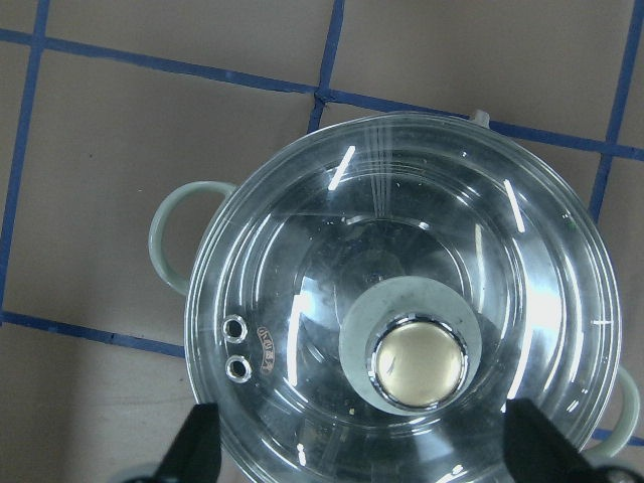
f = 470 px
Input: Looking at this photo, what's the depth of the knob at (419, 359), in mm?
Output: It's roughly 202 mm from the lens.
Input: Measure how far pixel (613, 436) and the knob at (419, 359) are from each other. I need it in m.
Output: Estimated: 0.166 m.
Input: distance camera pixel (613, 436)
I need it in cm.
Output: It's about 27.8 cm away.
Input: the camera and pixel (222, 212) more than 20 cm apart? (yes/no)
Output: yes
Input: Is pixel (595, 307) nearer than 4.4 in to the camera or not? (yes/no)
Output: no
